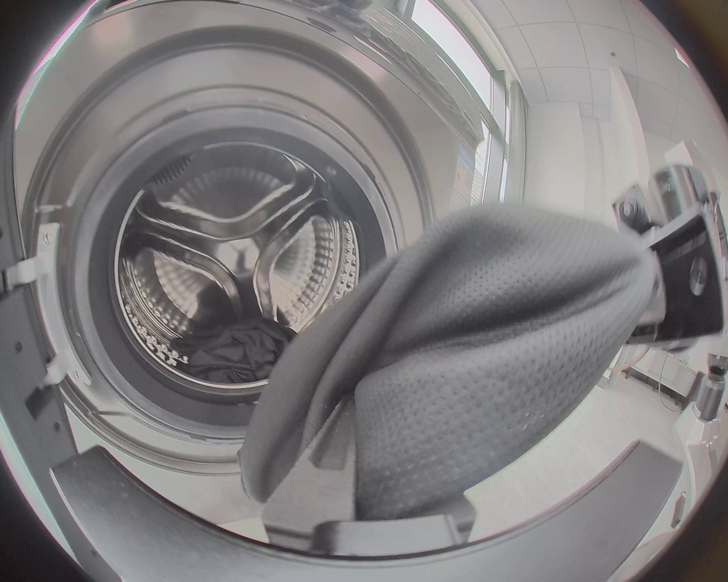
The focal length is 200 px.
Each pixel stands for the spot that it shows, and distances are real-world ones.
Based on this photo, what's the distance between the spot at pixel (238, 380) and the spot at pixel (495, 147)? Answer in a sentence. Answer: My estimate is 249.3 centimetres.
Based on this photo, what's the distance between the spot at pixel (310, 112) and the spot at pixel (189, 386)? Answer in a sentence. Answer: My estimate is 31.1 centimetres.
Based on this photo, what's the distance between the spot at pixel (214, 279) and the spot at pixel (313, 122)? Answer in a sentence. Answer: My estimate is 35.8 centimetres.
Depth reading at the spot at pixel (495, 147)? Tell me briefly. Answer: Roughly 146.6 centimetres.
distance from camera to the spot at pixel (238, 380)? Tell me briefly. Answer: About 23.6 centimetres from the camera.
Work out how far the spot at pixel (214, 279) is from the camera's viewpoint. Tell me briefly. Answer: 34.4 centimetres from the camera.
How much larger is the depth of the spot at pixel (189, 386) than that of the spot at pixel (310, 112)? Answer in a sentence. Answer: It's 5.4 centimetres deeper.
